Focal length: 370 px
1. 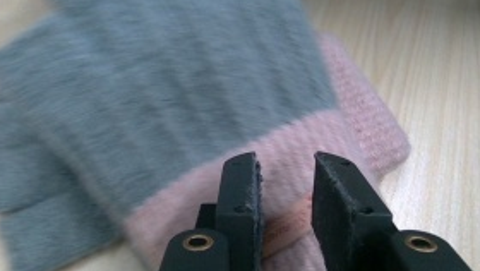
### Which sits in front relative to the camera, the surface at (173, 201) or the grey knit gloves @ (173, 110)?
The surface at (173, 201)

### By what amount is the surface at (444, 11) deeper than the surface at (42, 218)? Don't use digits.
Eleven centimetres

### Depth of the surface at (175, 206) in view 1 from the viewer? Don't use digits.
Ten centimetres

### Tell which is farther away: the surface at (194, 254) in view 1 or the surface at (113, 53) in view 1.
The surface at (113, 53) in view 1

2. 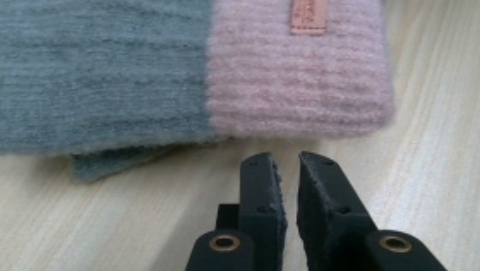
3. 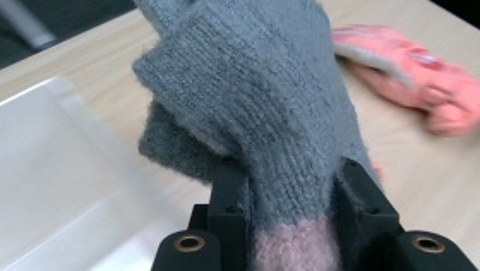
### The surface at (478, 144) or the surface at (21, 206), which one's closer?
The surface at (21, 206)

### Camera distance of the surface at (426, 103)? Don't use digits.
Forty-one centimetres

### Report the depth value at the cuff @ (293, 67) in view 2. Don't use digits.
Eleven centimetres

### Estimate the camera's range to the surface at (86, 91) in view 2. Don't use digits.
Twelve centimetres

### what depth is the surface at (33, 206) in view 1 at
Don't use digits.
Thirteen centimetres

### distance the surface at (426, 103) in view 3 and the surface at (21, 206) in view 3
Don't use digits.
Forty-two centimetres

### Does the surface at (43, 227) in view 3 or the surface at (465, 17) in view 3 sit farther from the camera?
The surface at (465, 17) in view 3

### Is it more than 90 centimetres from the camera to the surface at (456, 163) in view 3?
No

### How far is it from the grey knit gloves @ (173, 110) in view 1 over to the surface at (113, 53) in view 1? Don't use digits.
Three centimetres

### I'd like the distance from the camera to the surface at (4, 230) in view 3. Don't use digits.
Thirty centimetres

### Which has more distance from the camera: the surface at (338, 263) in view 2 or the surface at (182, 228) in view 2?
The surface at (182, 228) in view 2

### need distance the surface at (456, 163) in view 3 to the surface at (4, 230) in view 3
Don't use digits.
Forty-four centimetres

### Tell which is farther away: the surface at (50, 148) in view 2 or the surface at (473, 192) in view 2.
The surface at (473, 192) in view 2

